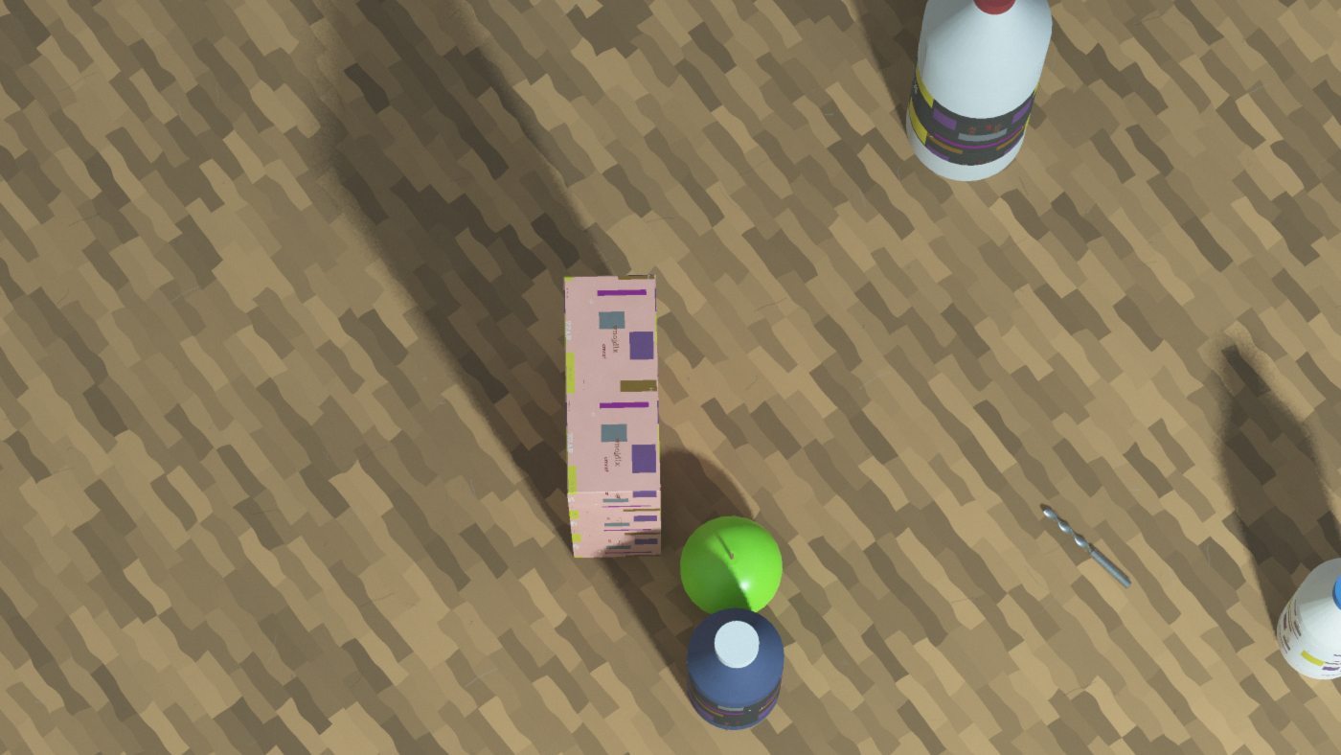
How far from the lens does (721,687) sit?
2.996 meters

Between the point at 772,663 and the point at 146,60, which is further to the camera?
the point at 146,60

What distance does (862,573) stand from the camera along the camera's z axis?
10.307 ft

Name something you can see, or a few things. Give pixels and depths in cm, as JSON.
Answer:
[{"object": "box", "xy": [612, 415], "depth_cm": 294.7}, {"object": "bottle", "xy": [735, 669], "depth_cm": 298.1}]

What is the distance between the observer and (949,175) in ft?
10.515

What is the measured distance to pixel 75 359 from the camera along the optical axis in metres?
3.179

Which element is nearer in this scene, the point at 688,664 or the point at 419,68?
the point at 688,664

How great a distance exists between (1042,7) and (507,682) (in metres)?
0.613

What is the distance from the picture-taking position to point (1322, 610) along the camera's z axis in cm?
300.0

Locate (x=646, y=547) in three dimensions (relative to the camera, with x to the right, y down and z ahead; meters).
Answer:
(-0.017, 0.121, 3.114)

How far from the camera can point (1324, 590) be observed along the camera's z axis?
300.0 centimetres

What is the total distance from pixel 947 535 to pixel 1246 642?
0.226 meters

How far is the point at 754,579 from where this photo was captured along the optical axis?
10.097ft

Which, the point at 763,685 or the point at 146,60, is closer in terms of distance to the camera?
the point at 763,685

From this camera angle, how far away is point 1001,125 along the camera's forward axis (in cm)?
308.6

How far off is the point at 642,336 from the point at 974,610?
353 mm

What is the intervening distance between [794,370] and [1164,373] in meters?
0.268

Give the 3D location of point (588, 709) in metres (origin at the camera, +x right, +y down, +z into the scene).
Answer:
(-0.058, 0.236, 3.118)
